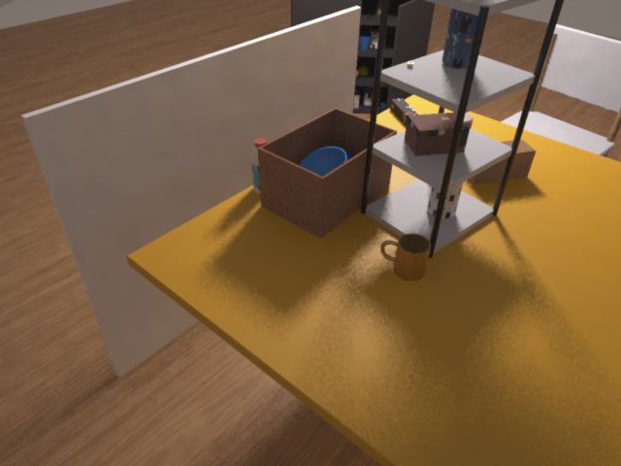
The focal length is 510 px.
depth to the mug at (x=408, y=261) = 3.5 ft.
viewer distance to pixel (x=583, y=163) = 5.0 ft.
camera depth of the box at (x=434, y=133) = 3.7 ft.
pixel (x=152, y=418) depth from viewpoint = 5.3 ft.
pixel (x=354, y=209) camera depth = 4.2 ft.
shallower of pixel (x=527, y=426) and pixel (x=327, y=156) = Pixel (x=527, y=426).
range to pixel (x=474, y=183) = 4.6 ft.
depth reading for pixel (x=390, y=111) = 5.8 ft.
